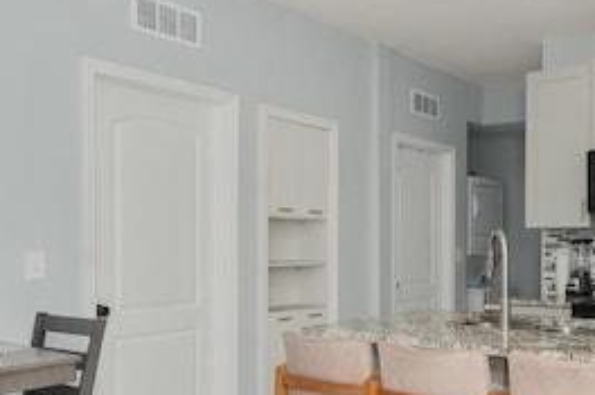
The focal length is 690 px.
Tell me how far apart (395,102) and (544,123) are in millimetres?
1155

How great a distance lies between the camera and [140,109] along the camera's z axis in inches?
144

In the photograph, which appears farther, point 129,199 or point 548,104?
point 548,104

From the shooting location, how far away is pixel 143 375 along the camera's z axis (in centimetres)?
368

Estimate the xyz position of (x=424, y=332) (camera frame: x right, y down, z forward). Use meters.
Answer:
(0.47, 0.50, 2.47)

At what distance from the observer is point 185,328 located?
12.7 feet

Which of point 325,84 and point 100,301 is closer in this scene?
point 100,301

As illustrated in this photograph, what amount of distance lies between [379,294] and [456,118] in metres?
1.79

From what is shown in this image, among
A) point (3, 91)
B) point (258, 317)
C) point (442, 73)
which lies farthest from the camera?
point (442, 73)

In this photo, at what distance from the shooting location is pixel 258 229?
161 inches

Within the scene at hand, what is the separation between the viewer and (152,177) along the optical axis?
3.71 meters

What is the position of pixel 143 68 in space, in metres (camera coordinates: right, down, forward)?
(-0.72, -0.63, 3.59)

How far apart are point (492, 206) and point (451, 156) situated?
0.87m

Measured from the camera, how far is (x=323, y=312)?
179 inches

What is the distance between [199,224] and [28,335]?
3.54 ft

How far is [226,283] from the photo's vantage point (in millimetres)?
3959

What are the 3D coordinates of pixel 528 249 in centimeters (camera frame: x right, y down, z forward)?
(237, 53, 670)

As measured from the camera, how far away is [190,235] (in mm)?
3894

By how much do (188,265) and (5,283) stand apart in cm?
99

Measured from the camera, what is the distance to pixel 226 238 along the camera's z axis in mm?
3951

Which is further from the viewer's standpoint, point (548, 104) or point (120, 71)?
point (548, 104)

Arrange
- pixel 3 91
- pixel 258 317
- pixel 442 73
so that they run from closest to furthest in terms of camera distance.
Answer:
pixel 3 91 → pixel 258 317 → pixel 442 73

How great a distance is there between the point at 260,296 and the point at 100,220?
1.06 m
